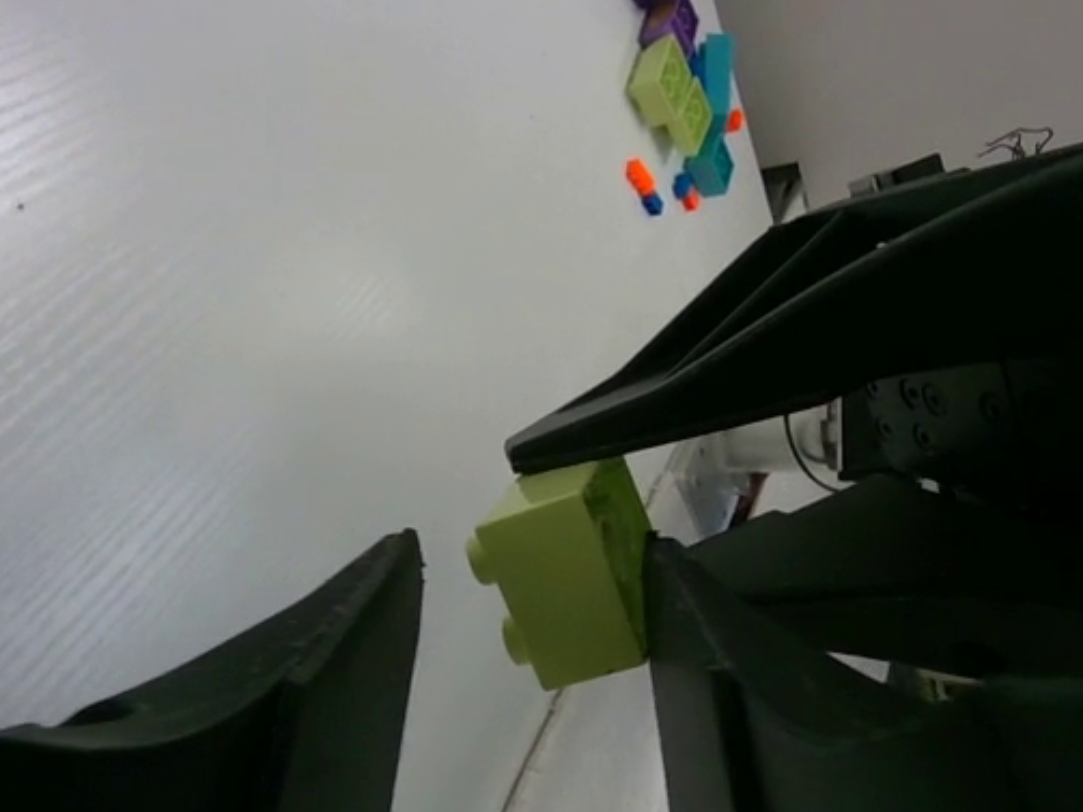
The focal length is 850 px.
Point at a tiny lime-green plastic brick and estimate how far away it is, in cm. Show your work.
Location: (659, 80)
Edges: (644, 51), (677, 116)
Size in the image = √((677 - 644)² + (116 - 51)²) = 73 px
Real size ≈ 4.5 cm
Distance from the camera = focal length × real size / size in the image = 850 × 4.5 / 73 = 52.4 cm
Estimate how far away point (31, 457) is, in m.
0.228
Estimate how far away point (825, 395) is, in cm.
12.9
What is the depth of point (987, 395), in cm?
14.3
